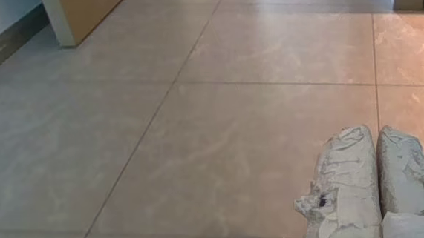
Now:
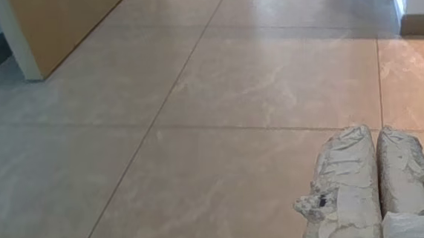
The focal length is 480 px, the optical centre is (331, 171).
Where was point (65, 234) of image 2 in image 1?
[107, 162]
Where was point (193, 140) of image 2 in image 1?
[211, 92]
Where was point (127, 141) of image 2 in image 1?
[154, 94]
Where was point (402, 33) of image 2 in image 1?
[394, 9]
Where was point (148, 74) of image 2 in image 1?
[168, 42]
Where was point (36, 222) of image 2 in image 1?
[81, 153]
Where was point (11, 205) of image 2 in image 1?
[58, 141]
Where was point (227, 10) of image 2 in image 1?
out of view
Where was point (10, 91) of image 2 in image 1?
[46, 55]
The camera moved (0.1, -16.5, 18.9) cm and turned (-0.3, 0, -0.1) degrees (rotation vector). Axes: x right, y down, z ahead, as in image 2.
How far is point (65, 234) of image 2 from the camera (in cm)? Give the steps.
Same point in image 1: (107, 162)
Lens distortion: small
Without the rotation = (107, 162) rotated by (0.3, 0, 0.1) degrees = (107, 159)
Parallax in y = 159 - 234 = -75 px
Pixels from centre = 159 - 171 = -12 px
Depth = (focal length * move down - pixels from centre * move ahead) / parallax = (480 * (-16.5) - (-12) * 18.9) / (-75) = (-7920 - (-226.8)) / (-75) = -7693.2 / (-75) = 102.6 cm
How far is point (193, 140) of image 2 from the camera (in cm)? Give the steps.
Same point in image 1: (211, 92)
Lens distortion: small
Without the rotation = (211, 92) rotated by (0.3, 0, 0.1) degrees = (211, 89)
Parallax in y = 89 - 140 = -51 px
Pixels from centre = 89 - 171 = -82 px
Depth = (focal length * move down - pixels from centre * move ahead) / parallax = (480 * (-16.5) - (-82) * 18.9) / (-51) = (-7920 - (-1549.8)) / (-51) = -6370.2 / (-51) = 124.9 cm
